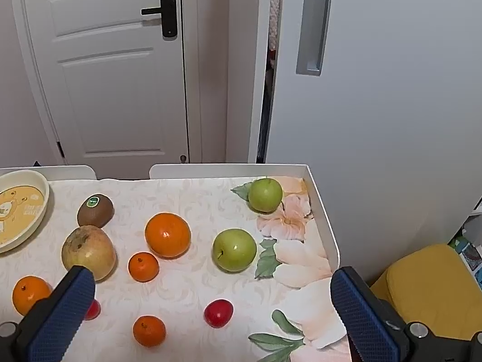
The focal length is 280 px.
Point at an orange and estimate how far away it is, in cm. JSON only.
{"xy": [166, 231], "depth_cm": 34.2}
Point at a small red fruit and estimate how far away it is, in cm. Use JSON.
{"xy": [219, 312], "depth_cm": 28.3}
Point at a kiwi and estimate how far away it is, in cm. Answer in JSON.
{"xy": [95, 211], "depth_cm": 38.3}
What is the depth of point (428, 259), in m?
0.678
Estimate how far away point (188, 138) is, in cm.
140.6
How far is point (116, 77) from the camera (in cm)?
116.7
